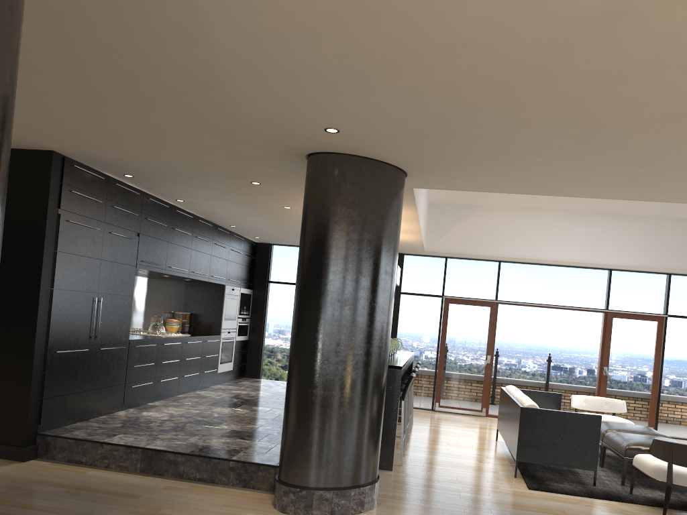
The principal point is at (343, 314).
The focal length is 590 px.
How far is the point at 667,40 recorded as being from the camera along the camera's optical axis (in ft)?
7.74

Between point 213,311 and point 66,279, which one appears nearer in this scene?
point 66,279

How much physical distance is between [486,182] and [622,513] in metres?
3.17

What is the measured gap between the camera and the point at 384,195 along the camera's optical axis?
4.59m

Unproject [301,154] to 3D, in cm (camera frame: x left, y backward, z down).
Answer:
(32, -457, -123)

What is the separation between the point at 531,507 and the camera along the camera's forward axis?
5.21 m

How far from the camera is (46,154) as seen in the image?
5.18 metres

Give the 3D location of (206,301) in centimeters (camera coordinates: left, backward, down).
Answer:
(221, -960, -21)

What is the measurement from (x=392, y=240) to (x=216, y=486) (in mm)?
2517

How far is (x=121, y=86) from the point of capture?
11.3ft

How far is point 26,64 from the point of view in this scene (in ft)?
10.6

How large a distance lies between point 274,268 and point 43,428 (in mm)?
6105

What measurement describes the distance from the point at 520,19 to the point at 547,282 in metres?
8.44

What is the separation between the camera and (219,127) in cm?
408

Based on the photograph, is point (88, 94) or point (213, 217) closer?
point (88, 94)

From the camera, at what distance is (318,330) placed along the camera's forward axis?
14.5ft

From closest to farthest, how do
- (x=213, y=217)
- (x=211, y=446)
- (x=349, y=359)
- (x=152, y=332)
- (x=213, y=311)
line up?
(x=349, y=359), (x=211, y=446), (x=152, y=332), (x=213, y=217), (x=213, y=311)

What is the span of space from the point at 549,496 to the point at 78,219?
203 inches

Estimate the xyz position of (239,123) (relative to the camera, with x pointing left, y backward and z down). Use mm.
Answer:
(692, -3930, -1269)

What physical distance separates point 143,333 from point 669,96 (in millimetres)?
6747

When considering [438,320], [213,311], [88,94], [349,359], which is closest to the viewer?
[88,94]

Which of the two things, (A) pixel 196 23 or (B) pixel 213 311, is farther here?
(B) pixel 213 311

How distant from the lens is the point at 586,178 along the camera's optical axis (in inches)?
177
